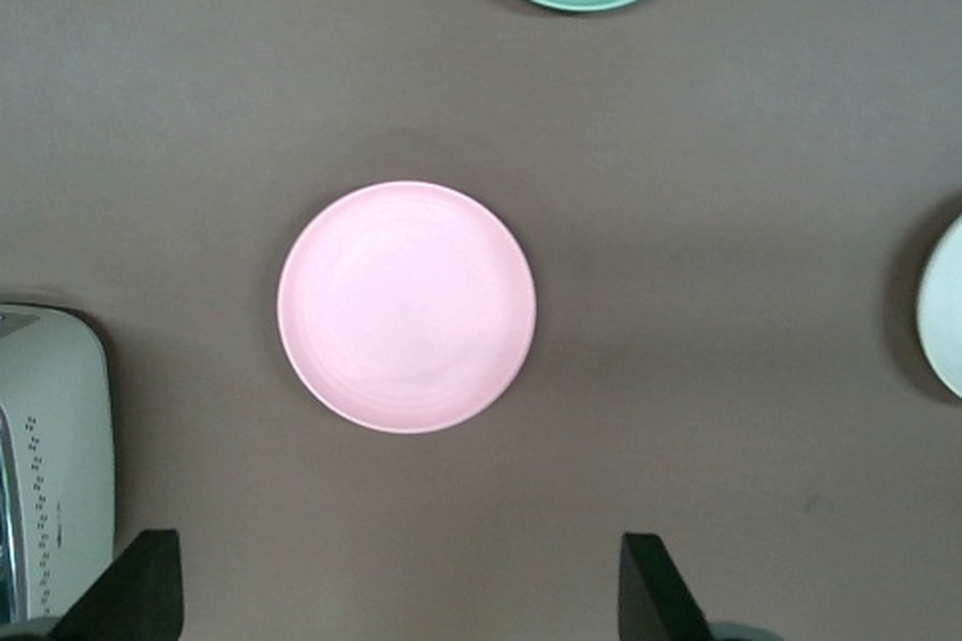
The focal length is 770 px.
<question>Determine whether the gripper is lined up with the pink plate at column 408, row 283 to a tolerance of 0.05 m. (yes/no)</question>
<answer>Yes</answer>
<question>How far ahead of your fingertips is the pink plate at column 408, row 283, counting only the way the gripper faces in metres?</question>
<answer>For the fingertips to be even with the pink plate at column 408, row 283, the arm must advance 0.447 m.</answer>
